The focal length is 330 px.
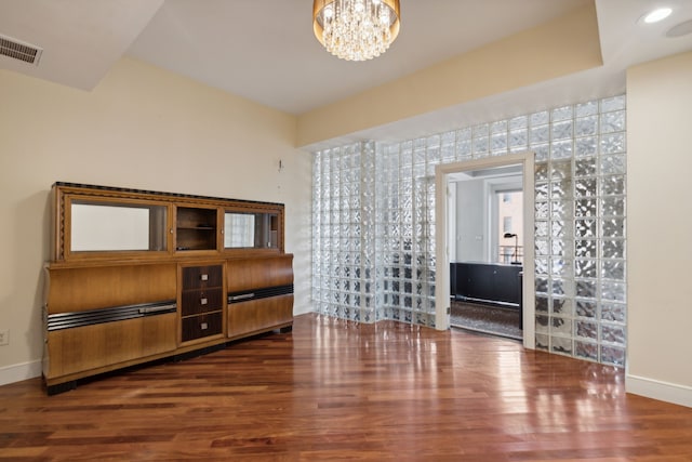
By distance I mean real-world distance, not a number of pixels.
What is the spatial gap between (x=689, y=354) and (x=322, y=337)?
3.11m

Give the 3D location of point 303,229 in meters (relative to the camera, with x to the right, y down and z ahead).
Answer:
(-0.65, -0.02, 4.99)

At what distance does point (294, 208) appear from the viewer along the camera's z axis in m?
4.90

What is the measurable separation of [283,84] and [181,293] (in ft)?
8.42

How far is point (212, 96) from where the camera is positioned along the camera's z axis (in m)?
3.96

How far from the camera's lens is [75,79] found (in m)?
2.80

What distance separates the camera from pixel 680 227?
7.73ft

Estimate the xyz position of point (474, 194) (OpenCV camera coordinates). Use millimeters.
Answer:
(2796, -802, 7199)

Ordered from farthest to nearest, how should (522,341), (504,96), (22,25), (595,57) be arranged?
1. (522,341)
2. (504,96)
3. (595,57)
4. (22,25)

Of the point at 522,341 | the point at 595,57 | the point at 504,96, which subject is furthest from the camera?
the point at 522,341

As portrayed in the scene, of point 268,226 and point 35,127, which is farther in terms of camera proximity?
point 268,226

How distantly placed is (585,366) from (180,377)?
3.57 m

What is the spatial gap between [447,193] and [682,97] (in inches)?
85.9

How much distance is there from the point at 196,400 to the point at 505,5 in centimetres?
372

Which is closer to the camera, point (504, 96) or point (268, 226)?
point (504, 96)

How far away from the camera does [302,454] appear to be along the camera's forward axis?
5.85 feet

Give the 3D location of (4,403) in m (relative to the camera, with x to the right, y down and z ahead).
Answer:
(-2.40, 1.21, 2.32)

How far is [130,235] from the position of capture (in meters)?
2.99

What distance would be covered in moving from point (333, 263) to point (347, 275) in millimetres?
305

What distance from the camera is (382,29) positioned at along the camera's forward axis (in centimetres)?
200

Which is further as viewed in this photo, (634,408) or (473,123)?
(473,123)

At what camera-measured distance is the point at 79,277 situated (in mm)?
2543

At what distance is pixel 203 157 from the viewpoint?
3879 millimetres
